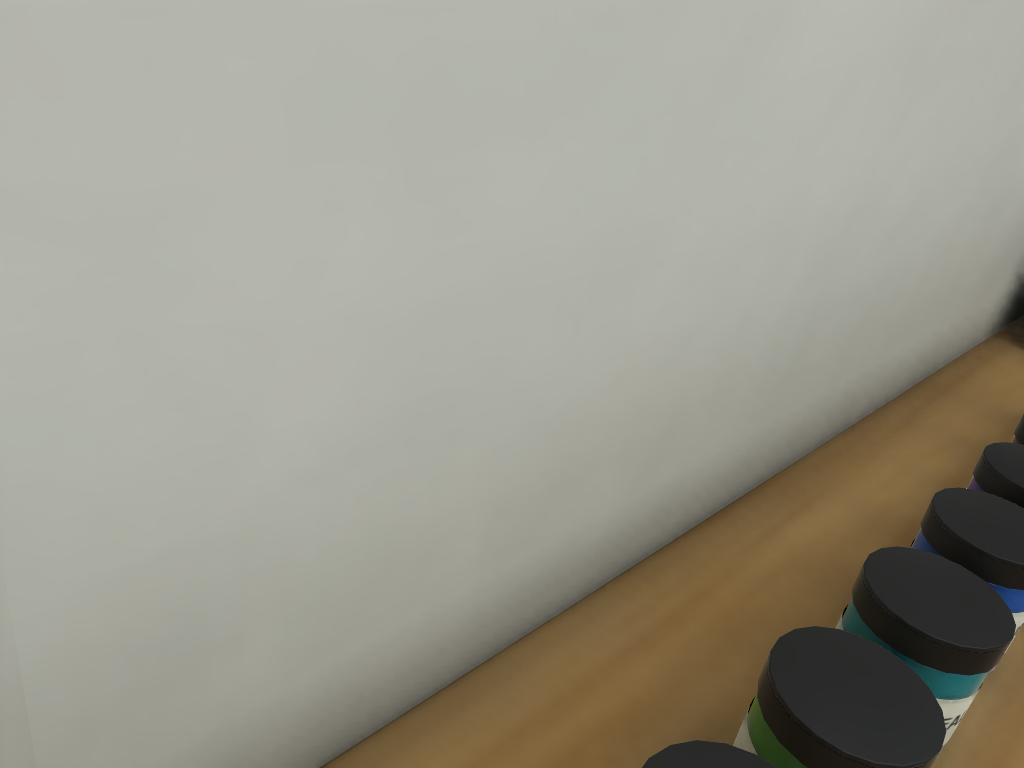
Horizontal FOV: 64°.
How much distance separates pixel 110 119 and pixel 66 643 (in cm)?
10.7

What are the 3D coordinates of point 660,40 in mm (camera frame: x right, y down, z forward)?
(40, -92, 221)

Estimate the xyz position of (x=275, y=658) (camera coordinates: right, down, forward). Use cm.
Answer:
(-6.3, 7.4, 22.1)

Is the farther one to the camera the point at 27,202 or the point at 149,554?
the point at 149,554

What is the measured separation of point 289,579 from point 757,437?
0.892ft

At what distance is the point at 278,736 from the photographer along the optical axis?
237 millimetres

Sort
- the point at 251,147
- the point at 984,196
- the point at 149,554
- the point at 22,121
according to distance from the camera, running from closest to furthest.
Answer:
the point at 22,121
the point at 251,147
the point at 149,554
the point at 984,196

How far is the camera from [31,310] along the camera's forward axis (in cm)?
13.6

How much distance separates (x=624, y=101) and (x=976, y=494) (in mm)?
242

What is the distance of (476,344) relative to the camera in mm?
223

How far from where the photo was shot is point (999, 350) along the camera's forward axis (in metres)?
0.693

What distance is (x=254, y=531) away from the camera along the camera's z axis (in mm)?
194

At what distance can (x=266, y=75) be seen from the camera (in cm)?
14.7

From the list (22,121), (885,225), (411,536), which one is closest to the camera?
(22,121)

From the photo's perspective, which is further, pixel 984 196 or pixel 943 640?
pixel 984 196

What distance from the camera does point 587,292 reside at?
249 millimetres

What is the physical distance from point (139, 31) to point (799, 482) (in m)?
0.406

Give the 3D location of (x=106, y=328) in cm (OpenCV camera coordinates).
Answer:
(-7.2, -1.0, 14.7)

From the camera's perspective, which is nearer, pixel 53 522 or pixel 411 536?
pixel 53 522

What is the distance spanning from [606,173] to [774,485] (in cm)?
27.2

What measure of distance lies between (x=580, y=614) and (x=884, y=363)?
297mm

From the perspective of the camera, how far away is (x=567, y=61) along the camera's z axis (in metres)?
0.200

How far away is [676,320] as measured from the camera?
29.8cm
